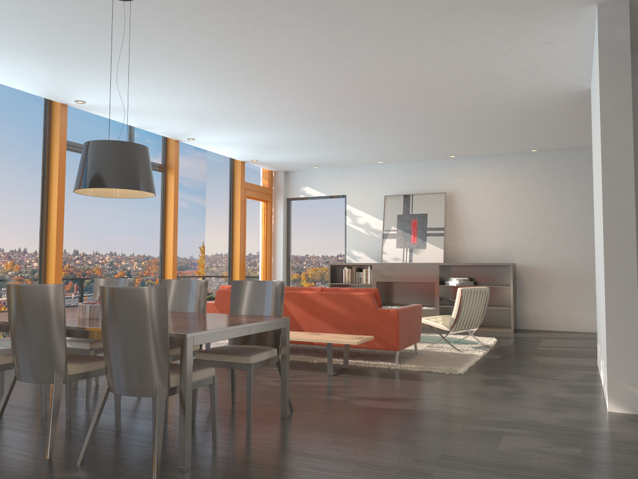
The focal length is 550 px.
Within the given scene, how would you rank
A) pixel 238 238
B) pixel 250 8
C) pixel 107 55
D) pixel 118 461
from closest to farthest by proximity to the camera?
pixel 118 461 < pixel 250 8 < pixel 107 55 < pixel 238 238

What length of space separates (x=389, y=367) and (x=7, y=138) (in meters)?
5.19

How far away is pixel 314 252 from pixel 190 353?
344 inches

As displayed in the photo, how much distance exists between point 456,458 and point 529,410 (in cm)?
134

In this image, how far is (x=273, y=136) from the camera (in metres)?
8.76

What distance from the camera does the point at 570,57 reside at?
5448mm

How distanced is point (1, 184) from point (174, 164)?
2927 millimetres

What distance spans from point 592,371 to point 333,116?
4435mm

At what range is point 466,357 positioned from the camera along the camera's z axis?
253 inches

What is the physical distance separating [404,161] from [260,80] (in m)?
5.16

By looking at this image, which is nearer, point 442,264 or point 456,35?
point 456,35

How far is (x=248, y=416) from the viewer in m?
3.66

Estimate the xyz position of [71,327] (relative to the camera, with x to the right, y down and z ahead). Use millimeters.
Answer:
(-1491, 560, 3327)

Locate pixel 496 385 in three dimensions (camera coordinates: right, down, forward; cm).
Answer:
(162, 138, 505)

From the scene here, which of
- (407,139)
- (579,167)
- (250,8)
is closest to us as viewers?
(250,8)

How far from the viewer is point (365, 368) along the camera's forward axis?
5.87m

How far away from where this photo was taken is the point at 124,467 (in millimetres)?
2949

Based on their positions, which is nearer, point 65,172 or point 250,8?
point 250,8

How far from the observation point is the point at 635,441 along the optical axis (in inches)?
135

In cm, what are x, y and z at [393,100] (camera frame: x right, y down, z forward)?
(93, -166, 687)

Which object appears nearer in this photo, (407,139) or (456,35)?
(456,35)

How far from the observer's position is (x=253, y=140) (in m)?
9.07

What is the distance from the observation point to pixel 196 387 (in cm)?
313
